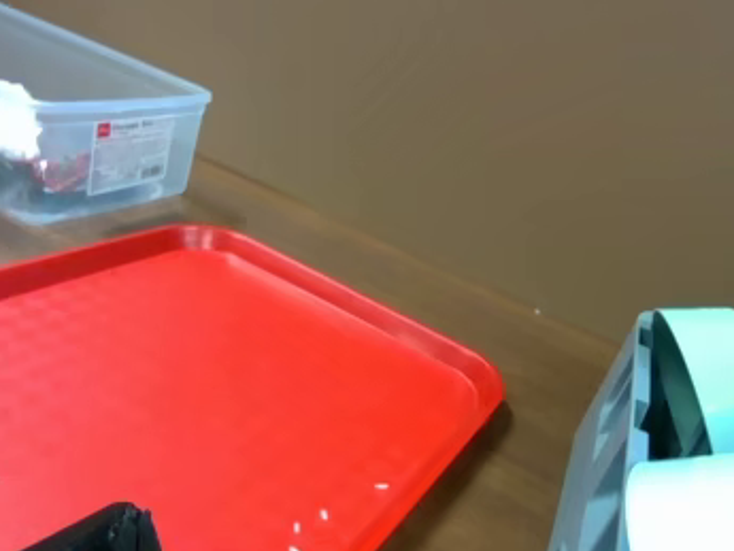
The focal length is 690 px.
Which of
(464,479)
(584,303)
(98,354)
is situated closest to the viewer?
(464,479)

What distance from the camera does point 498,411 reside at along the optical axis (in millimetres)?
471

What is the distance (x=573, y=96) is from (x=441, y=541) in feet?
1.267

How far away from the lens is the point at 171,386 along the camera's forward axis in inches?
16.46

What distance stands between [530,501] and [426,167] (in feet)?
1.159

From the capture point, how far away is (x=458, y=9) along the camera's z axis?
0.597 m

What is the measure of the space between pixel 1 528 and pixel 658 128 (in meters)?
0.507

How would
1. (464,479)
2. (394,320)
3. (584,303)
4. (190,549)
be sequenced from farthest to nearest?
(584,303), (394,320), (464,479), (190,549)

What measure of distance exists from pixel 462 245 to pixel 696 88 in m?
0.251

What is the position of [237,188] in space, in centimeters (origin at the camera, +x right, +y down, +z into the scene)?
(-12.7, -8.8, 72.7)

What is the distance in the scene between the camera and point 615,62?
21.44 inches

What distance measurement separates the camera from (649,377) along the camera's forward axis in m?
0.348

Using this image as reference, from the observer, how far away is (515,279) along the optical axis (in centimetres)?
64.0

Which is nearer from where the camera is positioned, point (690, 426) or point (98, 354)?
point (690, 426)

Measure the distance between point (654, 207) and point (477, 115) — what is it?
0.578ft

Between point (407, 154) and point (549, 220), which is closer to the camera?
point (549, 220)

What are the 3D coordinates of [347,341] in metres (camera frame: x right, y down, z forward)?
(-0.012, 0.047, 0.503)

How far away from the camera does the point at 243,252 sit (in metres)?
0.580

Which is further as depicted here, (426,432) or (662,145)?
(662,145)

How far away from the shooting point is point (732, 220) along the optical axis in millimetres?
531

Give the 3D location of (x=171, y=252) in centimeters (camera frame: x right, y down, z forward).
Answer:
(-14.8, -1.8, 56.5)

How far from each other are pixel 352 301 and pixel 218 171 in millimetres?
290

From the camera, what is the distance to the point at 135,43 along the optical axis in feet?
2.561
